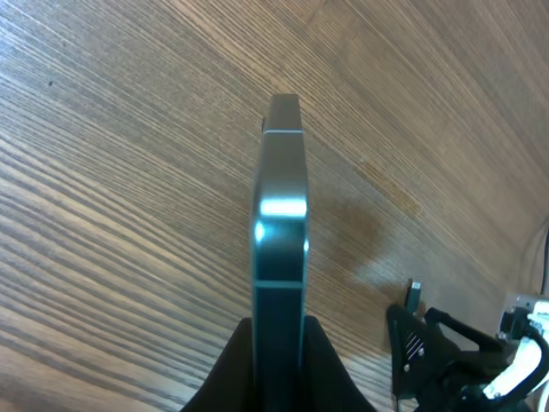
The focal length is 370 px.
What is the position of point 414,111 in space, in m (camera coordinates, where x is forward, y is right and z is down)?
(0.342, 0.130, -0.088)

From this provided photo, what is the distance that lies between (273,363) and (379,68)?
1.002 ft

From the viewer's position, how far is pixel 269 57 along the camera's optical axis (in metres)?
0.274

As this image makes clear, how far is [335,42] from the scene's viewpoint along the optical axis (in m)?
0.297

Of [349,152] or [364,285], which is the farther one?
[364,285]

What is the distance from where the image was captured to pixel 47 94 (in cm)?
21.7

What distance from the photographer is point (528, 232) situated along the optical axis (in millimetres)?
447

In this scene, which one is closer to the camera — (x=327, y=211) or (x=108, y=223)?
(x=108, y=223)

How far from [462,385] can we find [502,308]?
0.229m

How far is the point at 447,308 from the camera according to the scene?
0.397 m

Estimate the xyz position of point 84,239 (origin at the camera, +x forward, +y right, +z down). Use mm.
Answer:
(235, -120, 21)

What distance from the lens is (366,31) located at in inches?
12.14

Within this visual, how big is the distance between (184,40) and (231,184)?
0.102 metres

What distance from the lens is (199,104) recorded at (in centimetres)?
25.6

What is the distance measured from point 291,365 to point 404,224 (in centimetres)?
31.0

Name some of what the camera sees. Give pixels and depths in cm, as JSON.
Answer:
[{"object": "phone", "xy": [280, 218], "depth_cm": 5.9}]

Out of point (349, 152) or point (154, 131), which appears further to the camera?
point (349, 152)

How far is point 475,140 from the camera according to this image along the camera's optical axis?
0.384m
